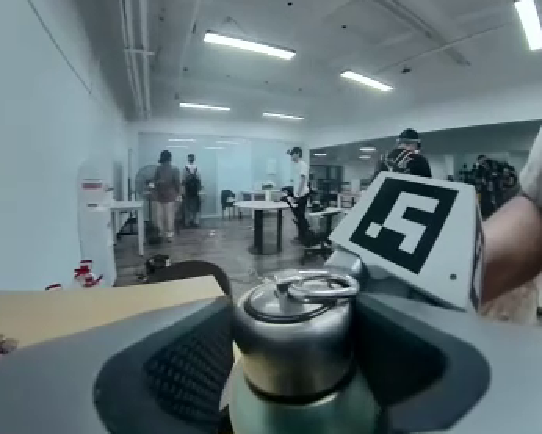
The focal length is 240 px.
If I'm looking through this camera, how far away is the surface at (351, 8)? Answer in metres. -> 2.490 metres
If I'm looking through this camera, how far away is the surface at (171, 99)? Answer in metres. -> 5.074 metres
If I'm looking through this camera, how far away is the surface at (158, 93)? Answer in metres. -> 4.983 metres
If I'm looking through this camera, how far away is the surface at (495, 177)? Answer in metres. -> 3.216 metres
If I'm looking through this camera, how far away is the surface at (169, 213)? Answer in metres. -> 4.149 metres
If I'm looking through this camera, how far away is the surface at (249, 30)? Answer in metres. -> 3.241 metres
